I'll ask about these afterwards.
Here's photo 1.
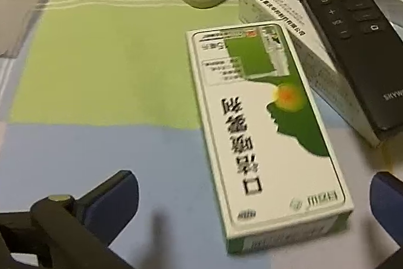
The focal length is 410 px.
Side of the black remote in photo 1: right.
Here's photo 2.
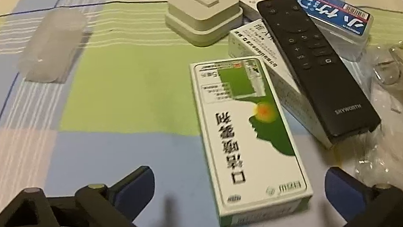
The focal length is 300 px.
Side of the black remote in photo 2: right.
